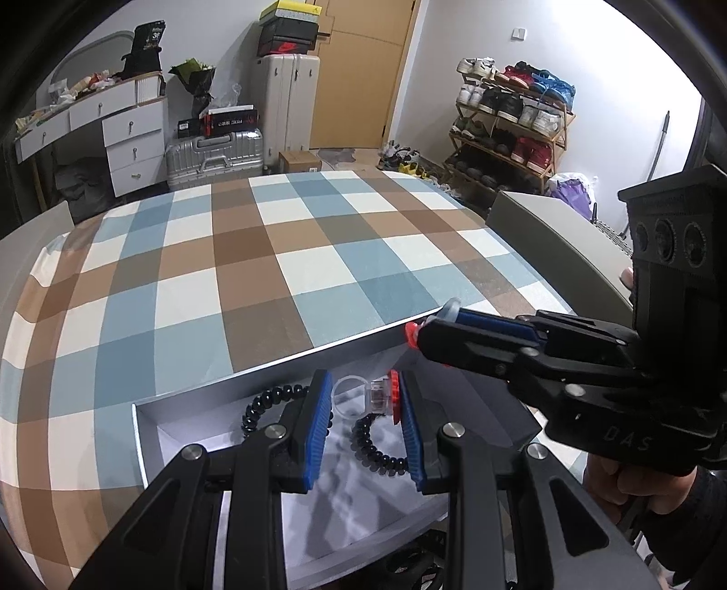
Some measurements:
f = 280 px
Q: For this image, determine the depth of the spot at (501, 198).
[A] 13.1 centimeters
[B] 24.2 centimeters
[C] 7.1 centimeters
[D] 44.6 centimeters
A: D
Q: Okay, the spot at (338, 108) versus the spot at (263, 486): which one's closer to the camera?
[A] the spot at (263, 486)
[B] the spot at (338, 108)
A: A
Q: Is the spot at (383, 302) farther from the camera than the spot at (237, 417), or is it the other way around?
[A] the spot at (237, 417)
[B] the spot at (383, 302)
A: B
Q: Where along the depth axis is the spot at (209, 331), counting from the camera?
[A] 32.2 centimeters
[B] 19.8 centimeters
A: B
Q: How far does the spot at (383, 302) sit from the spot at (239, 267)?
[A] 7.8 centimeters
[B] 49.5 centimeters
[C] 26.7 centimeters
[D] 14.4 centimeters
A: D
